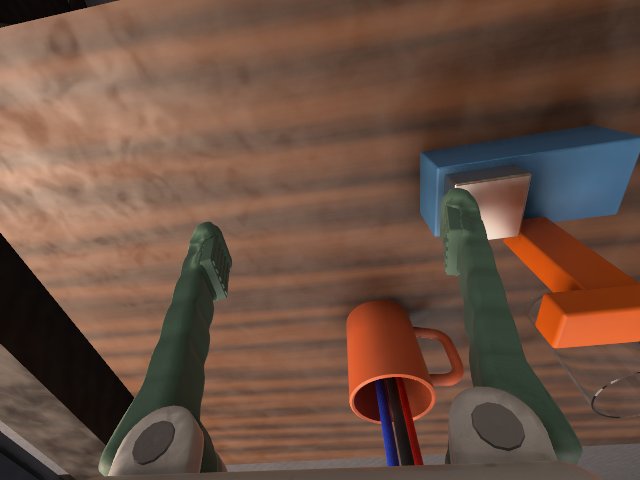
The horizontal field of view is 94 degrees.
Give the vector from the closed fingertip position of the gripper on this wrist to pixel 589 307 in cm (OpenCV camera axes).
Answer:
(13.1, 4.0, -2.6)

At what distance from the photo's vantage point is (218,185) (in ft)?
0.916

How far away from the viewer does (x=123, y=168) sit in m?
0.273

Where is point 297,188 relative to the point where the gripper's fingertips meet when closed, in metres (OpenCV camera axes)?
(-0.027, -0.042, 0.102)

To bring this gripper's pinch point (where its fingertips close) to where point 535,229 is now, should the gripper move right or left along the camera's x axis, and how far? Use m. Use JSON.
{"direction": "right", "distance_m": 0.154}

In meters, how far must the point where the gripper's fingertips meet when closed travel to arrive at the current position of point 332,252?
0.139

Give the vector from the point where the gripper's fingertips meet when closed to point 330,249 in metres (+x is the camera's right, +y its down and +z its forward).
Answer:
(0.005, 0.016, 0.136)

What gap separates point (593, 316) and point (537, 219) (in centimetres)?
10.4

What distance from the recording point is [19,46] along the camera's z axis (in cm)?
22.6

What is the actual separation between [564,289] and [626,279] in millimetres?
28

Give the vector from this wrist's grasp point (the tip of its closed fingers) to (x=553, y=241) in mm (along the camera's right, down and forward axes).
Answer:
(156, 7, 29)

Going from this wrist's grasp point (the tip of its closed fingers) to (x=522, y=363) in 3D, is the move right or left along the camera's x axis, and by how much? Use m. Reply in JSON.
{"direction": "right", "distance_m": 0.045}

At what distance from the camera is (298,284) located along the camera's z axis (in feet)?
1.107

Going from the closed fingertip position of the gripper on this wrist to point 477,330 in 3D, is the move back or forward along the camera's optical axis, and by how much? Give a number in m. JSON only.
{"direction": "back", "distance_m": 0.090}

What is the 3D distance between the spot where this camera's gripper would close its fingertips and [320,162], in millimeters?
109

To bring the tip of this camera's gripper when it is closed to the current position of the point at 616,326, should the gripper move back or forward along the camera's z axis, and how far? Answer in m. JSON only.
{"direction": "back", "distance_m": 0.025}

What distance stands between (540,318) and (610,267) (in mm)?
55

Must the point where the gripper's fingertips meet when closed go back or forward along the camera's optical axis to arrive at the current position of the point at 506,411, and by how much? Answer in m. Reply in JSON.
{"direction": "back", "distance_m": 0.114}

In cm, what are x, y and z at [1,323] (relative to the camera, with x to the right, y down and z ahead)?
(-37.7, 9.9, 35.2)

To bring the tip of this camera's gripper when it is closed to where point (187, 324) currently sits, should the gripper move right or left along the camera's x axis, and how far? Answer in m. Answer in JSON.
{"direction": "left", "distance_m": 0.054}
